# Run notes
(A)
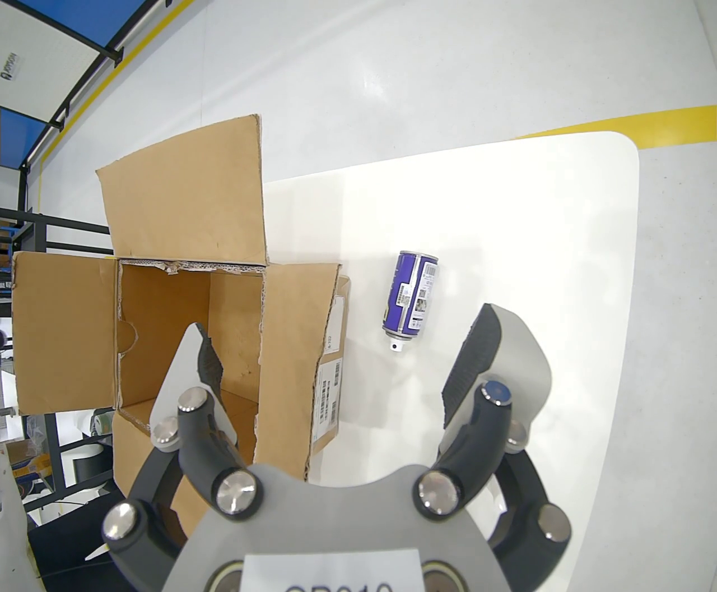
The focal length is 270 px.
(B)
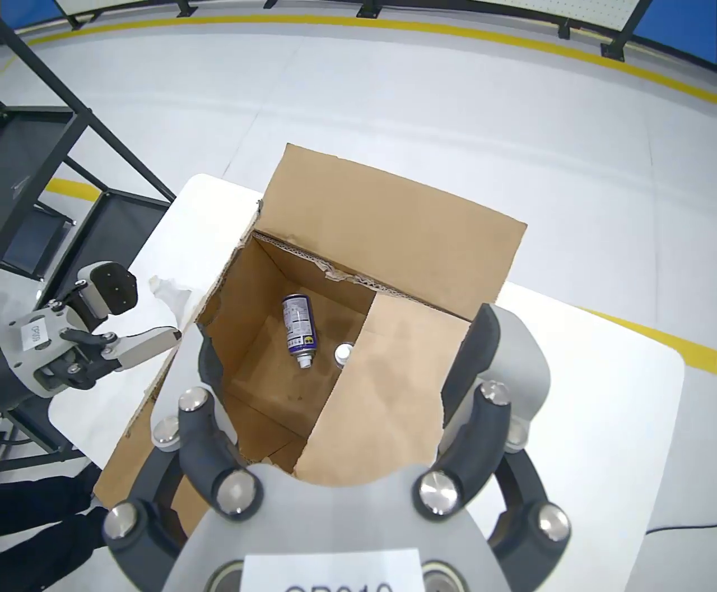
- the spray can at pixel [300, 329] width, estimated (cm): 4.5
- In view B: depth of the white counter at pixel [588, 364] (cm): 40.4
